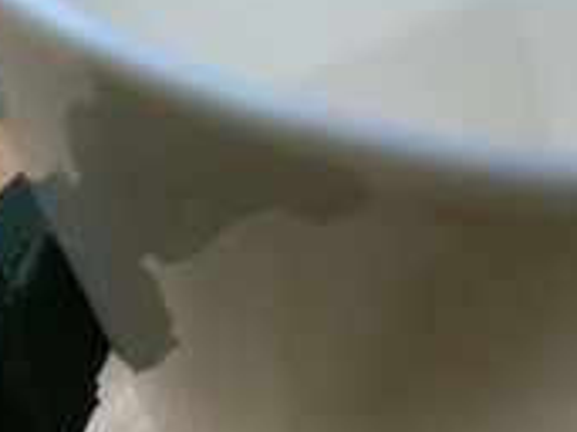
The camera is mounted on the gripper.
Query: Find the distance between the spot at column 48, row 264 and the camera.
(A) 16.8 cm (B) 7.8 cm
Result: (B) 7.8 cm
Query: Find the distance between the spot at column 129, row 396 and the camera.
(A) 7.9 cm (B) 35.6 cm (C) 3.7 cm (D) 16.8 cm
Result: (D) 16.8 cm
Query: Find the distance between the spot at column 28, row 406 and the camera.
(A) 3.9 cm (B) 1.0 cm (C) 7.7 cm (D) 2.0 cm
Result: (C) 7.7 cm
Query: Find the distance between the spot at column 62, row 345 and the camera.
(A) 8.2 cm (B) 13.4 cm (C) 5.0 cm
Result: (A) 8.2 cm
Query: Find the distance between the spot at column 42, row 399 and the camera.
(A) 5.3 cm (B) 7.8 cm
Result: (B) 7.8 cm
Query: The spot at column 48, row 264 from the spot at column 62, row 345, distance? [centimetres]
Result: 0.9 cm
